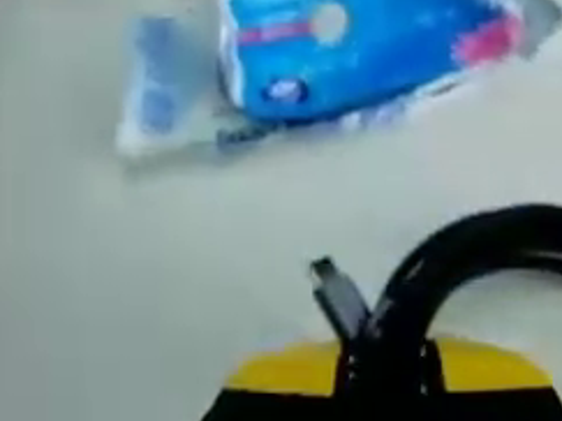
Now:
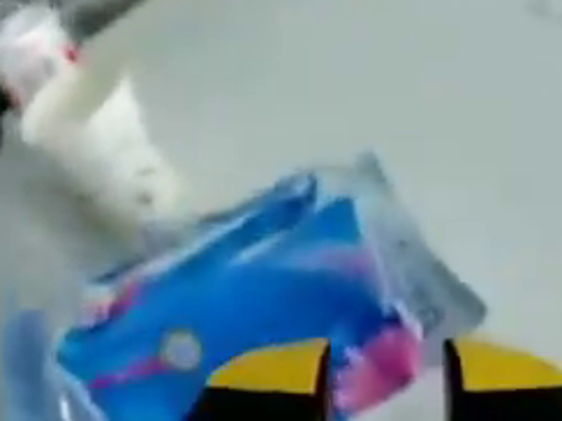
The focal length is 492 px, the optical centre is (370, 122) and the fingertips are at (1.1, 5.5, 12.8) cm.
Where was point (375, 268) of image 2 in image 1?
out of view
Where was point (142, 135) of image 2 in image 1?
out of view
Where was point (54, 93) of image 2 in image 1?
out of view
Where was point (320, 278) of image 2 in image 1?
out of view
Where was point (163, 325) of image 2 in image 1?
out of view
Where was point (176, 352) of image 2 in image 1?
[325, 20]
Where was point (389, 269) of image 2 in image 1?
out of view
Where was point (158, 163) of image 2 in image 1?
out of view
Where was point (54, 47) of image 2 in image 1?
out of view
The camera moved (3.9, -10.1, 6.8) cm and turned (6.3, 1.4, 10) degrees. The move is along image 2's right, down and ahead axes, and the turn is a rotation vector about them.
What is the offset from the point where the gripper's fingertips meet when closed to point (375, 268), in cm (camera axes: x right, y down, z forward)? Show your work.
Match in image 1: out of view, so can't triangulate
Depth by eye ≈ 15.7 cm
Right of the camera = (x − centre x) × depth ÷ focal length = (375 − 370) × 15.7 ÷ 492 = 0.2 cm
Down from the camera = (y − centre y) × depth ÷ focal length = (268 − 122) × 15.7 ÷ 492 = 4.7 cm
Offset = (right, down, depth) − fingertips = (0.2, 4.7, 15.7) − (1.1, 5.5, 12.8) = (-0.9, -0.8, 2.9) cm
Between the fingers? no
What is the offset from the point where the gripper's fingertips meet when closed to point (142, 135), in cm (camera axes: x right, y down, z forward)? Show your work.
Match in image 1: out of view, so can't triangulate
Depth by eye ≈ 22.2 cm
Right of the camera ≈ -11.2 cm
Down from the camera ≈ 0.6 cm
Offset = (right, down, depth) − fingertips = (-11.2, 0.6, 22.2) − (1.1, 5.5, 12.8) = (-12.3, -4.9, 9.4) cm
Between the fingers? no
